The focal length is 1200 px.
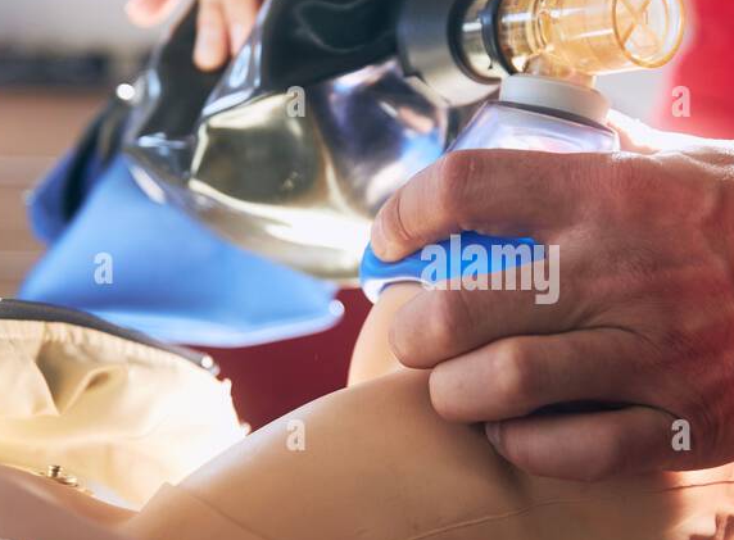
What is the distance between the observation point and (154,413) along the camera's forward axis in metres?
0.54

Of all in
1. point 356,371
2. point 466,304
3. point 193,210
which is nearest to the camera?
point 466,304

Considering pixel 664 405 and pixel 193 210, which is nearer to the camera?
pixel 664 405

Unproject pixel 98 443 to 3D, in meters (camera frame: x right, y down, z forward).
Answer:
(-0.12, 0.08, 0.53)

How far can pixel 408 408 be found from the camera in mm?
470

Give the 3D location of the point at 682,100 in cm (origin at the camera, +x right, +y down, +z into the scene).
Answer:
(37, -20, 139)

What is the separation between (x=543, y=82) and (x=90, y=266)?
1.17 feet

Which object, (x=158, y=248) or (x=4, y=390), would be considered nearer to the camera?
(x=4, y=390)

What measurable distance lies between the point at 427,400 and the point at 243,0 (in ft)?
0.82

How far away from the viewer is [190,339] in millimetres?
706

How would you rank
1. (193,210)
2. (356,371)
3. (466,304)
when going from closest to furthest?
(466,304)
(356,371)
(193,210)

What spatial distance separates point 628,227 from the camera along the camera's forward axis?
46cm

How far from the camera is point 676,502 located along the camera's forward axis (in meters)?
0.47

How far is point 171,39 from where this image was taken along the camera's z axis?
2.21 feet

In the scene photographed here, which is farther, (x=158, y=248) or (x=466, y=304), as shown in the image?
(x=158, y=248)

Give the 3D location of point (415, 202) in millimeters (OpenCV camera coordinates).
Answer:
(18, -25, 453)

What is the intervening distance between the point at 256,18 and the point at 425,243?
20 cm

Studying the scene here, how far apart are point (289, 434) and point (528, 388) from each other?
0.09 m

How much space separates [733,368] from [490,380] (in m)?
0.10

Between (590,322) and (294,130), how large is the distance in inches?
7.4

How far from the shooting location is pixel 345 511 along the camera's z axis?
0.44 m

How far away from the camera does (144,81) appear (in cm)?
71

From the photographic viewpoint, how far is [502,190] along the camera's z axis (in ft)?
1.46
